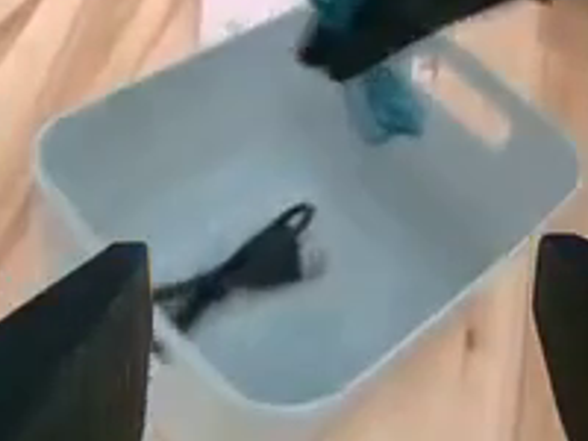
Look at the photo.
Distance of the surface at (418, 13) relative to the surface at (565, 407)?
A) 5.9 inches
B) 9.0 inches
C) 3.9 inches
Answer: B)
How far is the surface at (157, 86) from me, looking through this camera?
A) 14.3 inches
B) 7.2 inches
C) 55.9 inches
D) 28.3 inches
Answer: A)
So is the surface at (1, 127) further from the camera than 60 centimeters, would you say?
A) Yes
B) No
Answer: B)
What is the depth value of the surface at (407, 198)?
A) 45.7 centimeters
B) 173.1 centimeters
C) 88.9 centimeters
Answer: A)
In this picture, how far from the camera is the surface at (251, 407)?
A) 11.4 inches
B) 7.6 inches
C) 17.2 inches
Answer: A)
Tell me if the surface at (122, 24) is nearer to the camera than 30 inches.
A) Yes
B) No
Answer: A)
